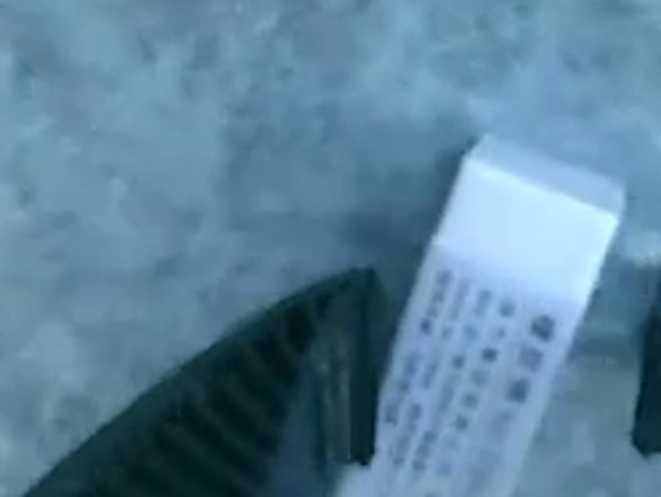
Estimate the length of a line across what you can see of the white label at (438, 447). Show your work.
Physical span ≈ 1.4 cm
Endpoints: (378, 424), (519, 479)
Span in pixels = √((519 - 378)² + (479 - 424)²) = 151 px
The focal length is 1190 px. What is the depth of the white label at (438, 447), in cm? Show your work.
Depth = focal length · physical span / span in pixels = 1190 · 1.4 / 151 = 11.0 cm
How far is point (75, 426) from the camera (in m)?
0.132
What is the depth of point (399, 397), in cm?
11.4
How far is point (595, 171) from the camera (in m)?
0.122
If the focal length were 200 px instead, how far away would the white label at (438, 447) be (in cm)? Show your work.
Depth = focal length · physical span / span in pixels = 200 · 1.4 / 151 = 1.9 cm
